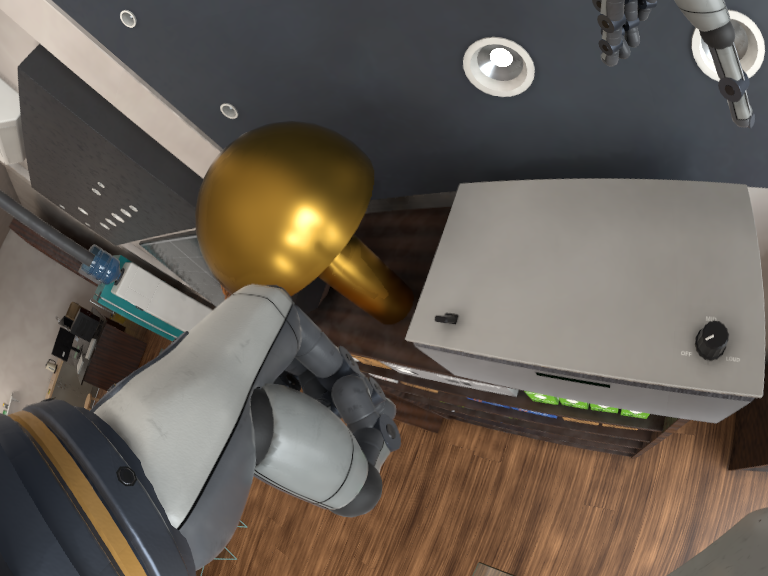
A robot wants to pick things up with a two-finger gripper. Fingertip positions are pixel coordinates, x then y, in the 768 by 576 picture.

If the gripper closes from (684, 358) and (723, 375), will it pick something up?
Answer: No

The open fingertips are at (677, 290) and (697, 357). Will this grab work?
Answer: No

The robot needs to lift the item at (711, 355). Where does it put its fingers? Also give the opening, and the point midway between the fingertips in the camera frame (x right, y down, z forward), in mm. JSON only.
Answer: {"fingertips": [[691, 328], [729, 358]], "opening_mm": 54, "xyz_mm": [322, 54, 263]}

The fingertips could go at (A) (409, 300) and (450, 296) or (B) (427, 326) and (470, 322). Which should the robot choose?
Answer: B

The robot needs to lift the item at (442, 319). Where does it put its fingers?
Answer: [[427, 321], [472, 319]]

